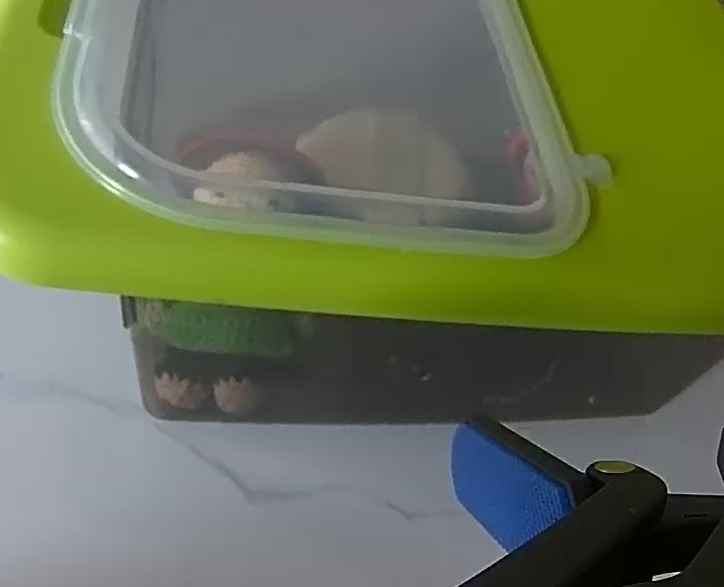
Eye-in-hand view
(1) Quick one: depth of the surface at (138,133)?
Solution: 210 millimeters
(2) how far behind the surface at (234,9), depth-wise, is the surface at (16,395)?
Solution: 78 millimeters
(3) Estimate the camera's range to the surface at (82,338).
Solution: 349 millimeters
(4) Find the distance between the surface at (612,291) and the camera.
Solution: 236 millimeters
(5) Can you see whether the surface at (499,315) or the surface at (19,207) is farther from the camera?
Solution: the surface at (499,315)
